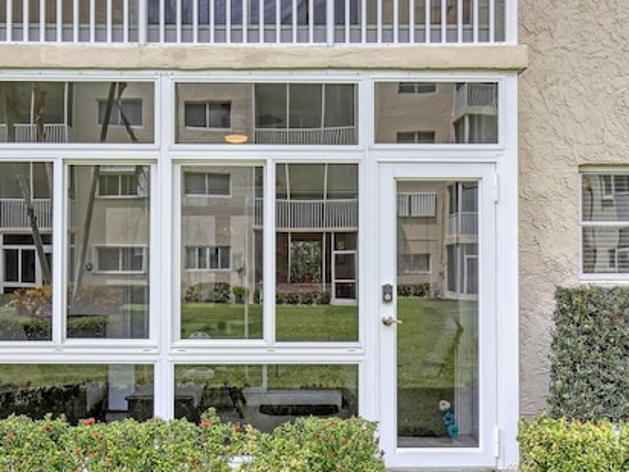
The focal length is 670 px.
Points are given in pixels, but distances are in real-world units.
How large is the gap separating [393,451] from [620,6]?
4216mm

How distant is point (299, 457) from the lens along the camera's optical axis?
4.36 m

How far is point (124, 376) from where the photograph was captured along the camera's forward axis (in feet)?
17.2

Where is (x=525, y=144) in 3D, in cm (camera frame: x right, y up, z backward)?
(180, 78, -583)

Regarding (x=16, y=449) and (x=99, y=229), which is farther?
(x=99, y=229)

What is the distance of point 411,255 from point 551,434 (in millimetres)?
1696

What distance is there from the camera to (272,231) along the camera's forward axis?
534cm

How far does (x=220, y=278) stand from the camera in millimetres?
5346

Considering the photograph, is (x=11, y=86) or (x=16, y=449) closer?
(x=16, y=449)

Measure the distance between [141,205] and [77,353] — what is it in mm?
1278

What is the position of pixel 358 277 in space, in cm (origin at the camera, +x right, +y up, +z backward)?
(34, -33, -534)

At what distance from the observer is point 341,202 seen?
5.37 metres

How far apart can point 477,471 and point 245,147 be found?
3161mm

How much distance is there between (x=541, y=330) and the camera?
578 centimetres

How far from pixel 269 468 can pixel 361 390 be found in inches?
46.3

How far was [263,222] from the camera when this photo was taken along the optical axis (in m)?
5.35

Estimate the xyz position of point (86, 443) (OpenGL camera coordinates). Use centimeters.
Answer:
(-151, -138, -434)

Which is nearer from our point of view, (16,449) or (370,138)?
(16,449)

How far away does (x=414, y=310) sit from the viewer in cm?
538

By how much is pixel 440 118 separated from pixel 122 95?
2543mm

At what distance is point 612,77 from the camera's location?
590cm
